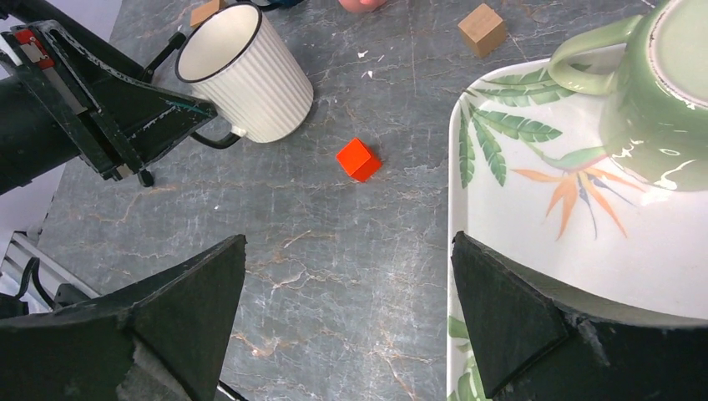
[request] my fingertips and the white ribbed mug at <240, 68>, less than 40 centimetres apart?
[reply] yes
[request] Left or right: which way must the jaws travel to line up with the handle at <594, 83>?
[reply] Right, no doubt.
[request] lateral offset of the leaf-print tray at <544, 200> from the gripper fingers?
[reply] It's 13.6 centimetres right.
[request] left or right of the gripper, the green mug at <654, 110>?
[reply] Right!
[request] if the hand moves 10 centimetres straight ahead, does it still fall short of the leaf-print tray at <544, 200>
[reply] no
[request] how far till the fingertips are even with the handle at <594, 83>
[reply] Roughly 13.5 centimetres ahead of the tips.
